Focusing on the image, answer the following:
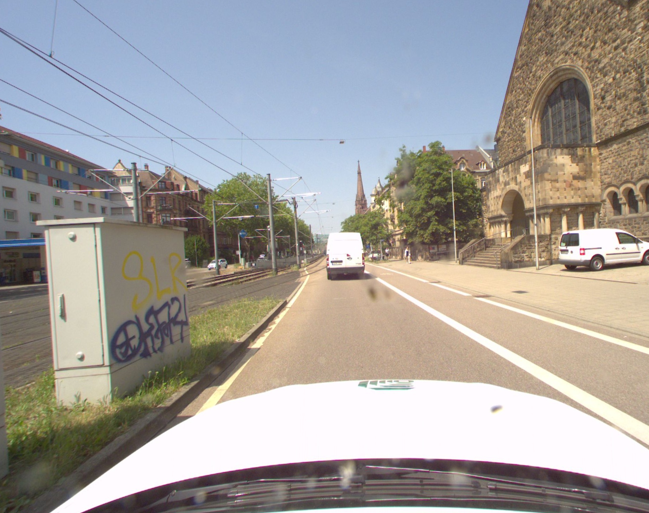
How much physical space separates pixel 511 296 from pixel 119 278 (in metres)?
9.39

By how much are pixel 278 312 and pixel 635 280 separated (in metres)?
11.1

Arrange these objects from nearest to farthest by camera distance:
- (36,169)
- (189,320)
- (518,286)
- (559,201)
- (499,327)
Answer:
1. (189,320)
2. (499,327)
3. (518,286)
4. (559,201)
5. (36,169)

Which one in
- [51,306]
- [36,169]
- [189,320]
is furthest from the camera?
[36,169]

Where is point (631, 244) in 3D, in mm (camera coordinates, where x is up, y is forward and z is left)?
(490, 12912, -13420)

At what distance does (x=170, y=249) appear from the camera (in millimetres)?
4855

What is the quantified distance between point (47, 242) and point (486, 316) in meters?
7.04

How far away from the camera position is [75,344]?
3.76m

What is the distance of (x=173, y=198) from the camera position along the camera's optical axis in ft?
251

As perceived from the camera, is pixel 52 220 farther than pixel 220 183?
No

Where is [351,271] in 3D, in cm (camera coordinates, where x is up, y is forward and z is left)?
(-78, 1763, -154)

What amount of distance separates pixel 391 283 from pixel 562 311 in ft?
26.2

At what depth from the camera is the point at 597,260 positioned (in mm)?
12934

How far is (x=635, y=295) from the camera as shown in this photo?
751cm

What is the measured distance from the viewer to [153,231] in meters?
4.51

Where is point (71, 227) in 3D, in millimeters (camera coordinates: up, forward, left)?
(282, 3772, 2378)

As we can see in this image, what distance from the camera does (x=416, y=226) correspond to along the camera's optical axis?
3375 cm

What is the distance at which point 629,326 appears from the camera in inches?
208

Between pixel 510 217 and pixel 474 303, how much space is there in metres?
17.3

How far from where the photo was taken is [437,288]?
12431 mm

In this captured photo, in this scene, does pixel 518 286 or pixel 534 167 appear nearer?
pixel 518 286

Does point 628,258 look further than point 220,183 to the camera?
No

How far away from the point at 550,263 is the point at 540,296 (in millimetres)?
11034
